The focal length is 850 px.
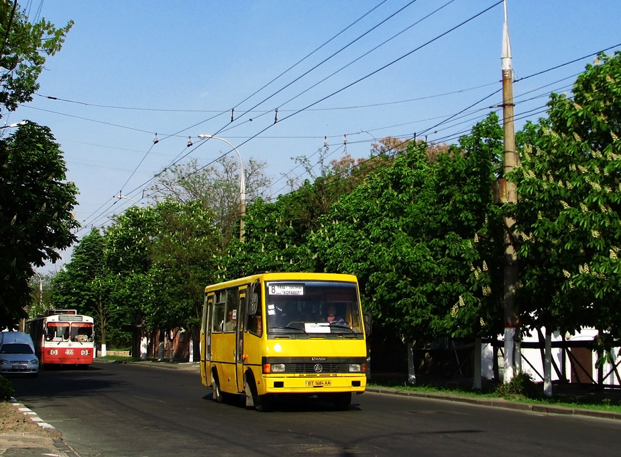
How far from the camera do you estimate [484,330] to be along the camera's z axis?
23.1 meters

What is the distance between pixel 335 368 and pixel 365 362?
2.46ft

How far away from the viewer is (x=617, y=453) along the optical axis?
1110 cm

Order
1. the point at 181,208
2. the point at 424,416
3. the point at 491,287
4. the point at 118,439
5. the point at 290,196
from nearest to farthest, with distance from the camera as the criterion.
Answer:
1. the point at 118,439
2. the point at 424,416
3. the point at 491,287
4. the point at 290,196
5. the point at 181,208

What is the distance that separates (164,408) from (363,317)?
16.1 ft

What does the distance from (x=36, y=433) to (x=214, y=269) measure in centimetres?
3525

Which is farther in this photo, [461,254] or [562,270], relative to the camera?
[461,254]

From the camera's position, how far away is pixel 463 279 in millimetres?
24013

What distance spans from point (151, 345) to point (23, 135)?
1920 inches

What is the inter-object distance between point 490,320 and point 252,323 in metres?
7.92

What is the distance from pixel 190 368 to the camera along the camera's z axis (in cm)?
4689

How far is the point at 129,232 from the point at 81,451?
175 ft

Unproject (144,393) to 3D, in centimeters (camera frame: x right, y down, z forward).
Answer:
(-473, 469, 2442)

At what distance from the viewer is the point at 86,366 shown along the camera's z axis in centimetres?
4894

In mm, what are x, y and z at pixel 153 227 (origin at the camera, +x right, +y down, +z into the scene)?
(-11665, -74, 63829)

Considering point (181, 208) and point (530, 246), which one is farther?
point (181, 208)

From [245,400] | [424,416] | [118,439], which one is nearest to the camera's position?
[118,439]

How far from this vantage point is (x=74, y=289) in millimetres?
79137

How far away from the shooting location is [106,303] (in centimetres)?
7791

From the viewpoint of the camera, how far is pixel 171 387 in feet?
90.1

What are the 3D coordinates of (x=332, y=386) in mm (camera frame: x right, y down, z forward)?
(439, 3181, 17215)

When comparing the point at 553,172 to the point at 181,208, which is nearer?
the point at 553,172

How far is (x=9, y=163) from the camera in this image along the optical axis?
24635mm
